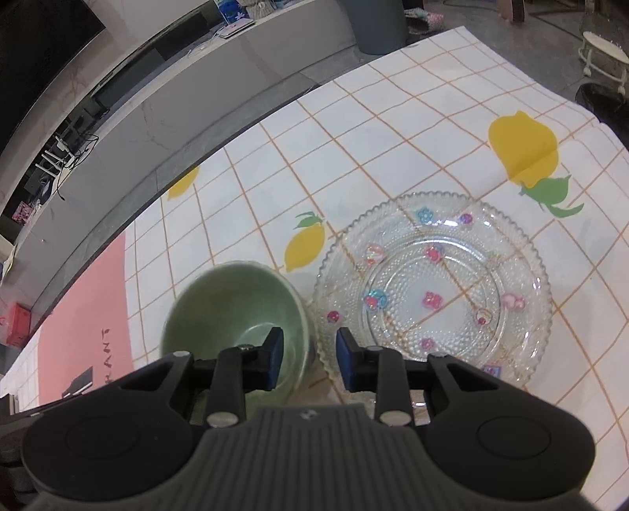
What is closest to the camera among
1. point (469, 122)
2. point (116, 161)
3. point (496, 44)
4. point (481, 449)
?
point (481, 449)

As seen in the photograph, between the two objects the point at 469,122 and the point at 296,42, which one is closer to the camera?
the point at 469,122

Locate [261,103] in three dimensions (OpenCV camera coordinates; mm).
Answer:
(-209, -692, 1117)

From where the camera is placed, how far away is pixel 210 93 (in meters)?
1.06

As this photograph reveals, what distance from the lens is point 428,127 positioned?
232 millimetres

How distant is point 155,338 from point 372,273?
0.652 feet

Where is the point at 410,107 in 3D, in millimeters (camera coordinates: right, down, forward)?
(99, -155, 250)

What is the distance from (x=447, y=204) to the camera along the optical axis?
186mm

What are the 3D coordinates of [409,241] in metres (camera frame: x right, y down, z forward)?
(0.068, -0.016, 0.192)

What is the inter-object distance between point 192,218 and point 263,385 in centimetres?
24.0

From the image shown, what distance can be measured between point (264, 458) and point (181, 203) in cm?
31.2

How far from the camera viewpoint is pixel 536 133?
19.1 centimetres

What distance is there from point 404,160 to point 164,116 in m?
1.20

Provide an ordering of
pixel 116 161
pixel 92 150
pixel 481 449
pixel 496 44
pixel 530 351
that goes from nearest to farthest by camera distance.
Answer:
pixel 481 449 < pixel 530 351 < pixel 496 44 < pixel 92 150 < pixel 116 161

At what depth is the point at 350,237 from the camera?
205 millimetres

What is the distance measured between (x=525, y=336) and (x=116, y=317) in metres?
0.37

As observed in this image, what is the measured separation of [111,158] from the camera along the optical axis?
1035 mm

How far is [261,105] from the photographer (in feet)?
3.64

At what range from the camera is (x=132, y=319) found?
0.26m

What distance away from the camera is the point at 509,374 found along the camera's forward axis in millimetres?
137

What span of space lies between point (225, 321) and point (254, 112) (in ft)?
3.79

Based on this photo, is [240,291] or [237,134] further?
[237,134]
